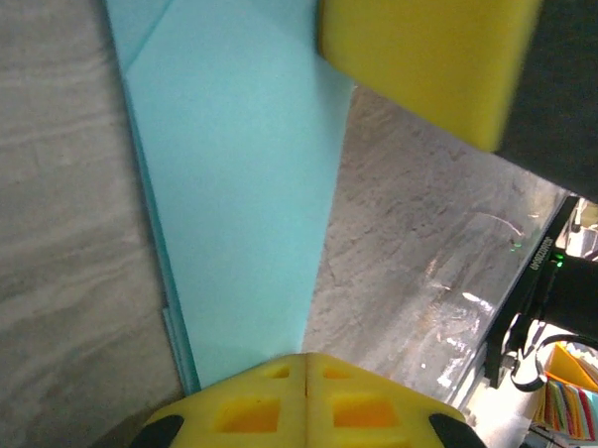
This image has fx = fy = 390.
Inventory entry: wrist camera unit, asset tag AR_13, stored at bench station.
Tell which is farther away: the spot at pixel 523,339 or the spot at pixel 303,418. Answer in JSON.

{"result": "spot at pixel 523,339"}

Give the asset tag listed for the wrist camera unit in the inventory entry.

Asset tag AR_13

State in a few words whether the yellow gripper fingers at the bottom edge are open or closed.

Closed, fingertips together

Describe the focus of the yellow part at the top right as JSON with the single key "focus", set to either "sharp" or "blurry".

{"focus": "blurry"}

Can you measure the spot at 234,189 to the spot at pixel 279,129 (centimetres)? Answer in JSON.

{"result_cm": 1.6}

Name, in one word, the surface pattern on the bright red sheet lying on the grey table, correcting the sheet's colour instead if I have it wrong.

Blue

